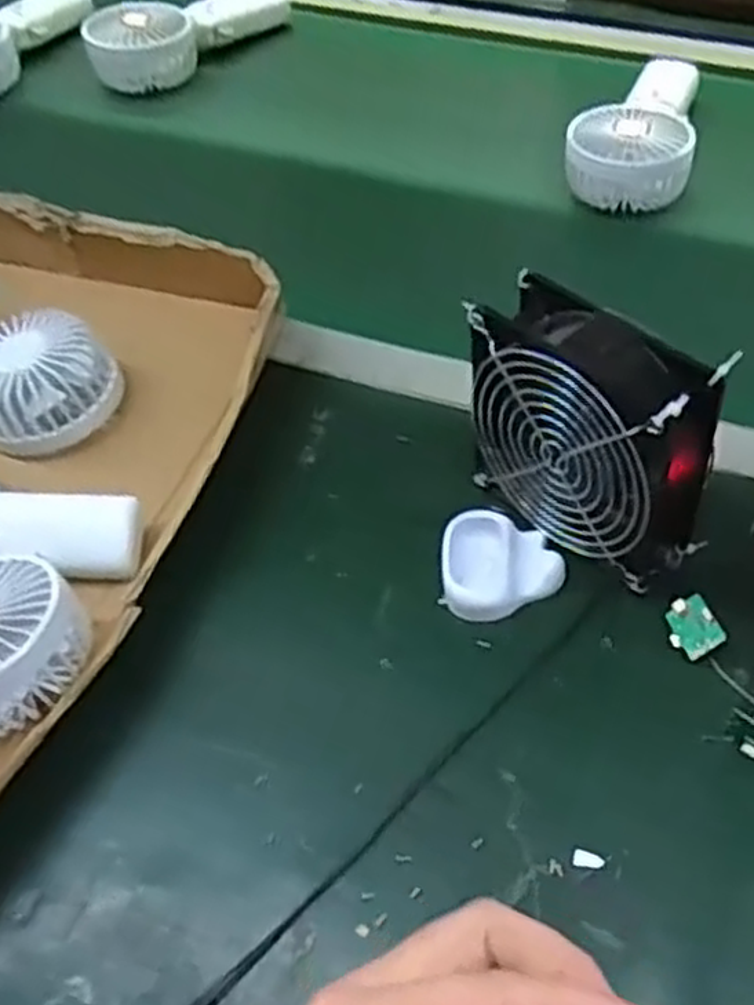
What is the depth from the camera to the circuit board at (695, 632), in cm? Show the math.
Edges: (673, 601), (709, 654)
True span parallel to the image plane ≈ 3.1 cm
Apparent span = √((709 − 673)² + (654 − 601)²) = 64 px
Focal length ≈ 970 px
Depth = focal length × true span / apparent span = 970 × 3.1 / 64 = 47.0 cm
